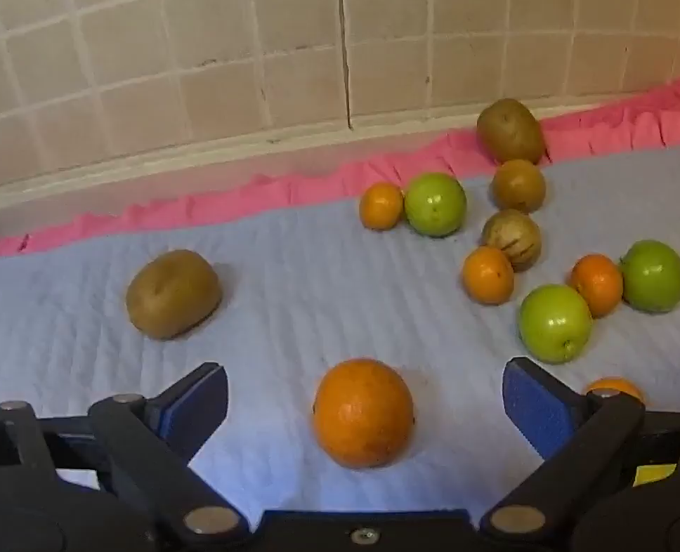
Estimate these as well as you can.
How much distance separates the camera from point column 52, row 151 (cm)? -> Its depth is about 44.2 cm.
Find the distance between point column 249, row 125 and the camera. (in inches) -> Somewhere near 18.4 in.
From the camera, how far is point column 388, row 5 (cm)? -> I'd say 40.3 cm.
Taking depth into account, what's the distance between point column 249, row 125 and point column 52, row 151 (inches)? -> roughly 7.8 in
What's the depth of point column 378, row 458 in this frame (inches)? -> Its depth is about 10.5 in.
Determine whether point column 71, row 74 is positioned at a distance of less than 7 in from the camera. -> No.
